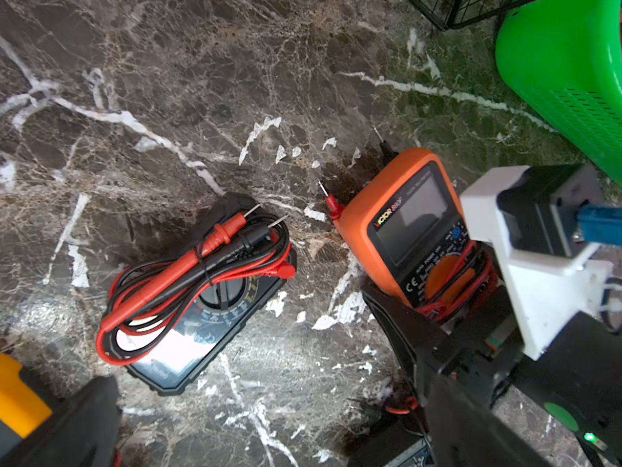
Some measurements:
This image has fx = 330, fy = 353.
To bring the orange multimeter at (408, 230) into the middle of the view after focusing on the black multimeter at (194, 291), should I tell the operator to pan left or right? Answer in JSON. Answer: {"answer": "right"}
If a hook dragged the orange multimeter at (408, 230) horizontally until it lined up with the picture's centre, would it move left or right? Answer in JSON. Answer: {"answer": "left"}
